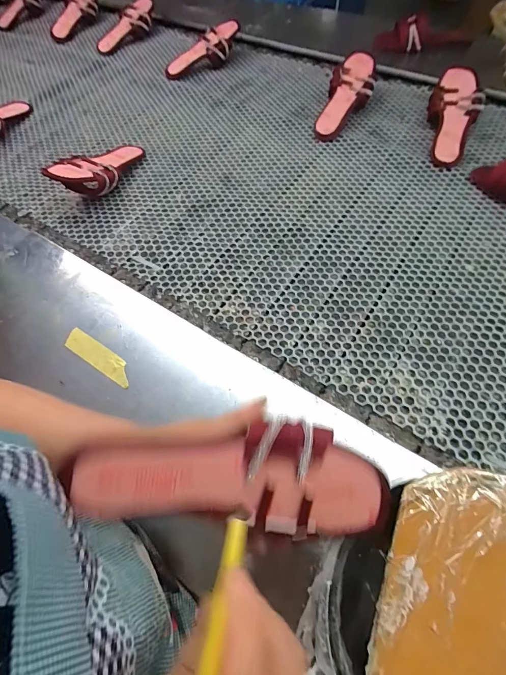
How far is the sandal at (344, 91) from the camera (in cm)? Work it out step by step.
Edge pixels: (360, 51), (328, 141)
Actual span ≈ 21.3 cm
Span in the image = √((360 - 328)² + (141 - 51)²) = 96 px
Focal length ≈ 340 px
Distance = focal length × actual span / span in the image = 340 × 21.3 / 96 = 75.4 cm
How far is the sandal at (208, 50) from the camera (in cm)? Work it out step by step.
Edge pixels: (170, 79), (237, 22)
Actual span ≈ 24.0 cm
Span in the image = √((237 - 170)² + (79 - 22)²) = 88 px
Distance = focal length × actual span / span in the image = 340 × 24.0 / 88 = 92.7 cm
